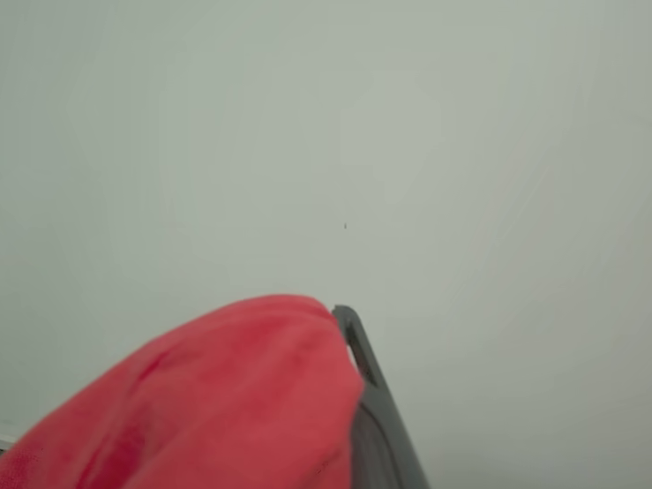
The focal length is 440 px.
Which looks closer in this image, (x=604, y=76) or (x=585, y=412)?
(x=604, y=76)

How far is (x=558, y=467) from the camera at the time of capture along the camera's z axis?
0.675m

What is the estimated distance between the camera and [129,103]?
2.086 feet

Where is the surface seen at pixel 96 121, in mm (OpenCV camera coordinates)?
(-331, -177, 643)

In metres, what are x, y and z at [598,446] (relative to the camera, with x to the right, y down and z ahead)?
(0.444, 0.327, 0.663)

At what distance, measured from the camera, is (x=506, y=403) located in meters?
0.665

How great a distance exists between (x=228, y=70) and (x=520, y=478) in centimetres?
78.4

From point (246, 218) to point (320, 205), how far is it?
112 millimetres

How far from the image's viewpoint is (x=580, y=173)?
0.599 meters

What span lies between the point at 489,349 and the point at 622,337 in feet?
0.647

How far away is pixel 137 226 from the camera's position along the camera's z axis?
26.15 inches

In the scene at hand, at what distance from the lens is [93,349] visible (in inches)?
27.68

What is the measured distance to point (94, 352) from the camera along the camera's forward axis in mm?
704

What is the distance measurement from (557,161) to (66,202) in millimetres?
715

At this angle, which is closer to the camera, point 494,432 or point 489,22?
point 489,22

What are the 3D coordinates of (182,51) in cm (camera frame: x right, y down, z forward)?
(-19.7, -26.2, 61.8)

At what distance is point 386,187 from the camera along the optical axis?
62.7 cm

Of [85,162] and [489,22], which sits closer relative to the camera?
[489,22]

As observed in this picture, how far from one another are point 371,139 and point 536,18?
254 millimetres

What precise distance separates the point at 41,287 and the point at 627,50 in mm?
914

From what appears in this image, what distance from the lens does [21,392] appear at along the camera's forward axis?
72.6 centimetres
